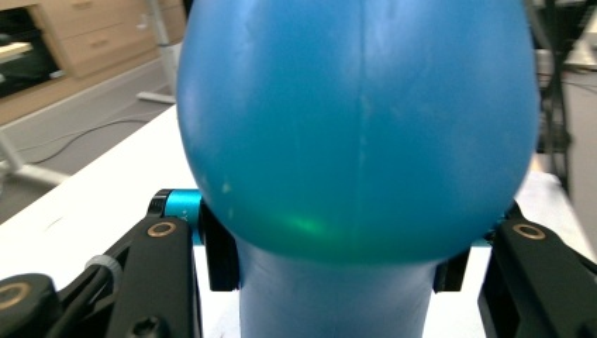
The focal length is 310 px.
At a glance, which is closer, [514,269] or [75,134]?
[514,269]

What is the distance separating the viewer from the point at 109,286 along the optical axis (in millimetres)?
62

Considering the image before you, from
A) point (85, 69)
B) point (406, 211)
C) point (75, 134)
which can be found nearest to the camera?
point (406, 211)

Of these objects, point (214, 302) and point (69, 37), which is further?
point (69, 37)

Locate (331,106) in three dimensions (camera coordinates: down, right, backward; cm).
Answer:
(-0.9, 0.5, -4.3)

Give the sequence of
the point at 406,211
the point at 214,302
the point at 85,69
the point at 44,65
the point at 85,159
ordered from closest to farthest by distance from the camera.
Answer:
the point at 406,211, the point at 214,302, the point at 85,159, the point at 44,65, the point at 85,69

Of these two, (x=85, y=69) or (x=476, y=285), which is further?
(x=85, y=69)

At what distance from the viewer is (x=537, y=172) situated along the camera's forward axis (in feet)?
1.172

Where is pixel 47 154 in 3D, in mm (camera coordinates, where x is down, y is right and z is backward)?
(-68, -1215, -1471)

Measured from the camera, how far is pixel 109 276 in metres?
0.062

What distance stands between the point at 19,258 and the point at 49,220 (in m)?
0.073

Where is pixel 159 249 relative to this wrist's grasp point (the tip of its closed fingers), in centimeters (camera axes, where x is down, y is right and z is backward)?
(1.0, -3.9, 5.0)

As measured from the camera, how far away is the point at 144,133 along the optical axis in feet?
1.597

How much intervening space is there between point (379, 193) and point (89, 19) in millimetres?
2260

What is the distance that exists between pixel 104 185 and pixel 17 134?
1680 mm

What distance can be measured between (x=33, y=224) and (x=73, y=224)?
0.246ft

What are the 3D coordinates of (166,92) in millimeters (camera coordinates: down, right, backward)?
(-484, -827, -1933)

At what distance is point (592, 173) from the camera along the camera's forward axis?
115.5cm

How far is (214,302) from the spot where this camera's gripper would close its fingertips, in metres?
0.185

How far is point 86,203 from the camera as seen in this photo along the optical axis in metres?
0.345

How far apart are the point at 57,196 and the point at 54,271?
149 millimetres

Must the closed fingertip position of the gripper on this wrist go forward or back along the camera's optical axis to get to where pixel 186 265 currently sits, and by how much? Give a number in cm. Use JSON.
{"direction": "back", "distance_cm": 5.4}

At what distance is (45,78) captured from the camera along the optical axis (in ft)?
5.630

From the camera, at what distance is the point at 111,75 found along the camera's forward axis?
6.390ft

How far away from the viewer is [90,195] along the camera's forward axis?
376mm

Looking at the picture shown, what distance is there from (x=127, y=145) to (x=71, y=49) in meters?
1.755

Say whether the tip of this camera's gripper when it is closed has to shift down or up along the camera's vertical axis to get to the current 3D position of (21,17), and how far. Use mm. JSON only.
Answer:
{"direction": "up", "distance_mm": 770}
